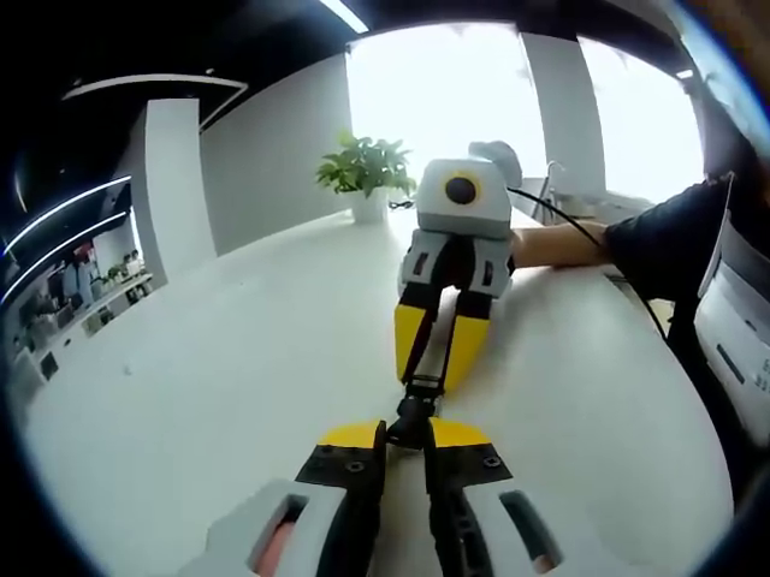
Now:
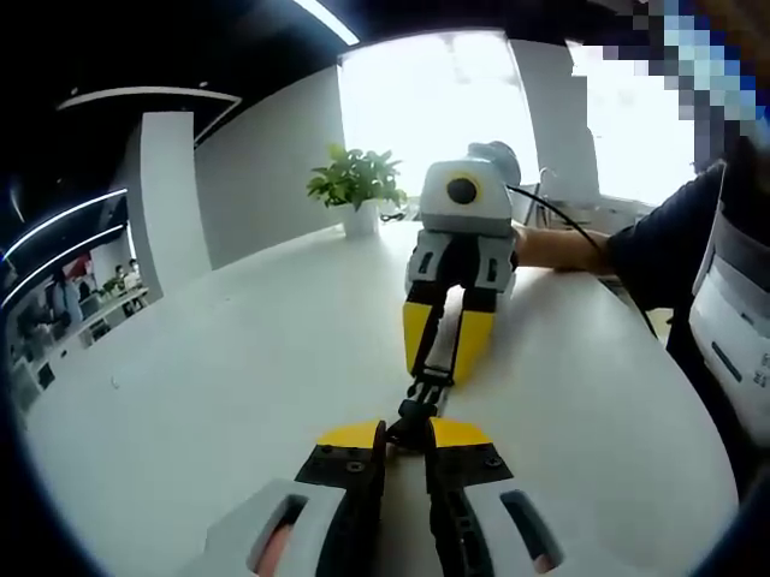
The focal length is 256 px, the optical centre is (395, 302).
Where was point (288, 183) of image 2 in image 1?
[295, 169]
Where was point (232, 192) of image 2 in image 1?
[238, 178]
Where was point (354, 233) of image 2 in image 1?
[363, 220]
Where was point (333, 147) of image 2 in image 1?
[343, 134]
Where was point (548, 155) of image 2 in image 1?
[556, 149]
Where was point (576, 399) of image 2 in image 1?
[581, 382]
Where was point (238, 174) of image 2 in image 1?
[245, 160]
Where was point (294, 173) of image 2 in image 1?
[302, 160]
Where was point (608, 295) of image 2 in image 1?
[611, 289]
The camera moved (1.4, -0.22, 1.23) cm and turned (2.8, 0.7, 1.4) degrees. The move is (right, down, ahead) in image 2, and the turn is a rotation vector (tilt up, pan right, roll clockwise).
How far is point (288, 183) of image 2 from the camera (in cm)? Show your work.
Same point in image 1: (295, 169)
Lens distortion: too large to triangulate
Depth ≈ 233.8 cm
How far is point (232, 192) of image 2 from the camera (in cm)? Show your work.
Same point in image 1: (238, 178)
Lens distortion: too large to triangulate
Depth ≈ 247.1 cm
